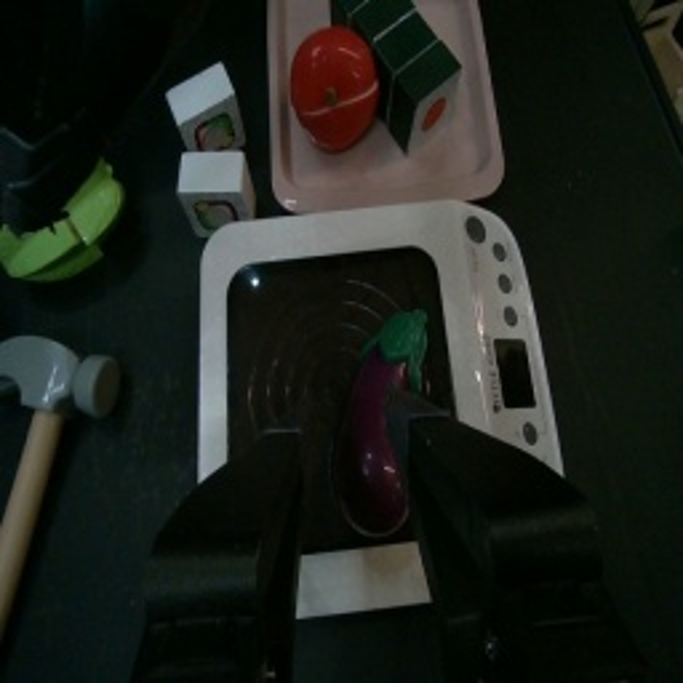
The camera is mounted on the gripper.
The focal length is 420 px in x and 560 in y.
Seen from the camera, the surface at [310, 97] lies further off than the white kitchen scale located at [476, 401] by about five centimetres.
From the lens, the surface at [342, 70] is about twenty-six centimetres away.
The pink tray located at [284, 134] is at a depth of twenty-nine centimetres.
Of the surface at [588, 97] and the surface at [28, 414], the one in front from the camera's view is the surface at [28, 414].
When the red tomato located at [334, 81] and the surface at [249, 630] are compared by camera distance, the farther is the red tomato located at [334, 81].
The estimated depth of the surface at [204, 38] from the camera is thirty-two centimetres.
